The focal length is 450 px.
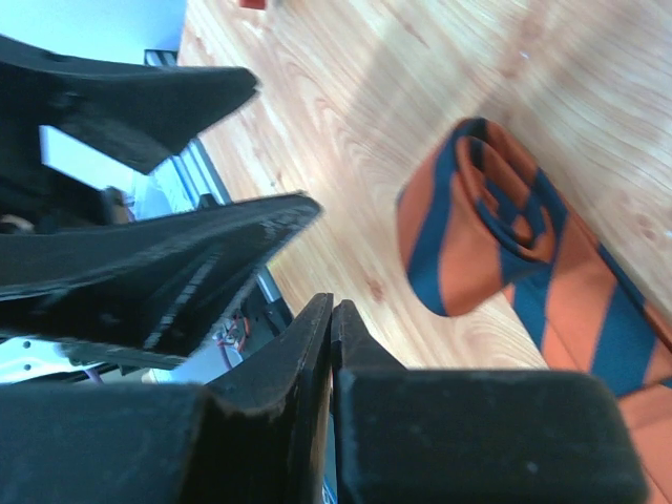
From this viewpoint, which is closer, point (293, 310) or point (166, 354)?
point (166, 354)

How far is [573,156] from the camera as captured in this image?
7.09 inches

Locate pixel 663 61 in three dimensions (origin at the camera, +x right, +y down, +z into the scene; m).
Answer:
(0.112, -0.065, 0.149)

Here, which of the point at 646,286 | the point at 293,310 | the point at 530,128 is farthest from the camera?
the point at 293,310

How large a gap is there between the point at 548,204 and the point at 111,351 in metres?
0.177

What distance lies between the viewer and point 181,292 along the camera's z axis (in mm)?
165

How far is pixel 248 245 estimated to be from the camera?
16.9cm

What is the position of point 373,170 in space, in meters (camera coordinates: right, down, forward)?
(0.023, -0.050, 0.278)

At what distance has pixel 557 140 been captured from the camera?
0.184 m

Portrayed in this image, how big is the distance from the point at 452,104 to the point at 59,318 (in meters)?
0.190

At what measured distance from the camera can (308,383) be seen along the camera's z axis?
0.271 ft

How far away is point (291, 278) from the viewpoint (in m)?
0.391

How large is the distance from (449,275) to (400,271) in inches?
4.23

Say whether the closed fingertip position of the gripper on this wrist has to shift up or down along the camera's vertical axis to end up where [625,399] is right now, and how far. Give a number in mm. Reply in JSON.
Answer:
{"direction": "down", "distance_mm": 40}

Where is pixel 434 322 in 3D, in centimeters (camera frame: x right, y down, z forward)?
(5.8, 4.2, 26.5)

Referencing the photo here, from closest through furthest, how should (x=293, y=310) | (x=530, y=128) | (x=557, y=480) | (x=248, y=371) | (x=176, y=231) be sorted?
1. (x=557, y=480)
2. (x=248, y=371)
3. (x=176, y=231)
4. (x=530, y=128)
5. (x=293, y=310)

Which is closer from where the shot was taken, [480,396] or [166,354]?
[480,396]

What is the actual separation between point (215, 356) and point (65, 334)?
1.297 feet

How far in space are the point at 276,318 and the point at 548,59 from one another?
1.037 feet

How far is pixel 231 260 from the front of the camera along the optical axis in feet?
0.563

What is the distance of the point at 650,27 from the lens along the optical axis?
0.150 metres

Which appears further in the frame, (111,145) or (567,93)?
(111,145)

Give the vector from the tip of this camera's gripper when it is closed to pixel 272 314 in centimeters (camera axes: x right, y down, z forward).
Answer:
(-5.8, 4.1, 27.6)

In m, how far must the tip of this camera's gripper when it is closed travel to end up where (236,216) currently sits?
0.044

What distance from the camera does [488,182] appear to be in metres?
0.189

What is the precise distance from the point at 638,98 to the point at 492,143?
5.7 cm

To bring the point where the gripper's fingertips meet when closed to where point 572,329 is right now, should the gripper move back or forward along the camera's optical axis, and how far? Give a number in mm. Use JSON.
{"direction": "forward", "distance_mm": 34}
